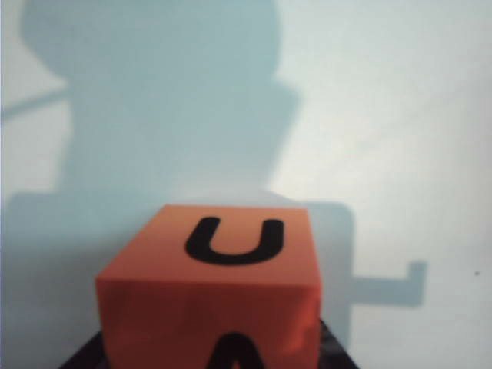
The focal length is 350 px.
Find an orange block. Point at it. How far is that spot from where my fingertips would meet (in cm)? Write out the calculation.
Where the fingertips would meet: pixel (218, 325), depth ~ 9.5 cm
Orange block: pixel (214, 288), depth ~ 7.8 cm
Forward = object depth - fingertip depth = 7.8 - 9.5 = -1.7 cm
Right of the fingertips ~ 0.1 cm
Down from the fingertips ~ -1.5 cm
Straight-line distance = sqrt(forward**2 + right**2 + down**2) = sqrt((-1.7)**2 + 0.1**2 + (-1.5)**2) = 2.3 cm
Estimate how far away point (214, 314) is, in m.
0.079
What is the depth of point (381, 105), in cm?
11.8
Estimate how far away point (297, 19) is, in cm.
11.4
